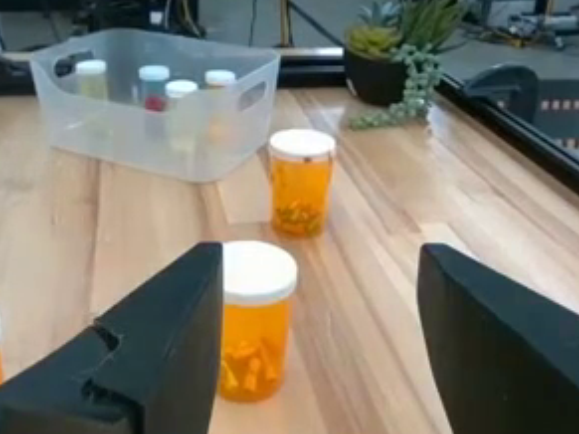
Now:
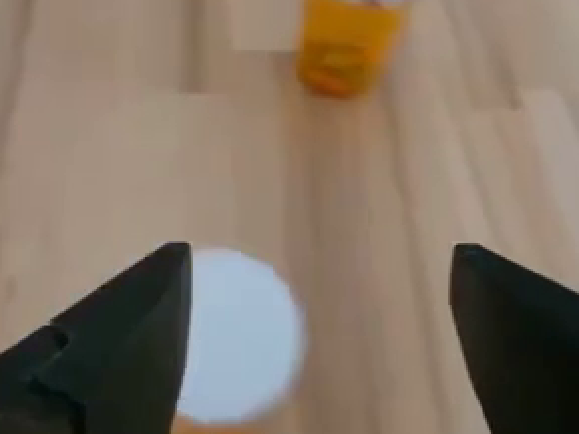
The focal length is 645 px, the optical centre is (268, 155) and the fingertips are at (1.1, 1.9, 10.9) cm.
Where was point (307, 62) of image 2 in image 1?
[278, 221]
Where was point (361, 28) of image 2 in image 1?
[306, 184]
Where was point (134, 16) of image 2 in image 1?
[164, 215]
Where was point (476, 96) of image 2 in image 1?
[390, 229]
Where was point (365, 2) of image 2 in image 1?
[303, 160]
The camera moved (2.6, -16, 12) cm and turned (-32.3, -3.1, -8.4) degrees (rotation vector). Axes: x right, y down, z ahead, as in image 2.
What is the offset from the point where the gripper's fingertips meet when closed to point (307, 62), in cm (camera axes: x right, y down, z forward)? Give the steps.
Match in image 1: (278, 221)
Lens distortion: small
With the camera's turn undone = (278, 221) rotated by (32.3, 3.1, 8.4) degrees = (335, -161)
Disparity in y = -161 - 62 = -223 px
Pixels from centre = -161 - 155 = -316 px
Depth = (focal length * move down - pixels from centre * move ahead) / disparity = (645 * (-16) - (-316) * 12) / (-223) = (-10320 - (-3792)) / (-223) = -6528 / (-223) = 29.3 cm
Right of the camera = (x - centre x) * depth / focal length = (307 - 268) * 29.3 / 645 = 1.8 cm
Down from the camera = (y - centre y) * depth / focal length = (62 - 155) * 29.3 / 645 = -4.2 cm
From the fingertips = (right, down, depth) - fingertips = (1.8, -4.2, 29.3) - (1.1, 1.9, 10.9) = (0.7, -6.1, 18.4) cm
Between the fingers? no
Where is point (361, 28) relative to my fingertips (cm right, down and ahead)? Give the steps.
Match in image 1: (306, 184)
Lens distortion: small
With the camera's turn undone = (306, 184) rotated by (32.3, 3.1, 8.4) degrees = (375, -203)
Disparity in y = -203 - 28 = -231 px
Pixels from centre = -203 - 155 = -358 px
Depth = (focal length * move down - pixels from centre * move ahead) / disparity = (645 * (-16) - (-358) * 12) / (-231) = (-10320 - (-4296)) / (-231) = -6024 / (-231) = 26.1 cm
Right of the camera = (x - centre x) * depth / focal length = (361 - 268) * 26.1 / 645 = 3.8 cm
Down from the camera = (y - centre y) * depth / focal length = (28 - 155) * 26.1 / 645 = -5.1 cm
From the fingertips = (right, down, depth) - fingertips = (3.8, -5.1, 26.1) - (1.1, 1.9, 10.9) = (2.7, -7.0, 15.2) cm
Between the fingers? no
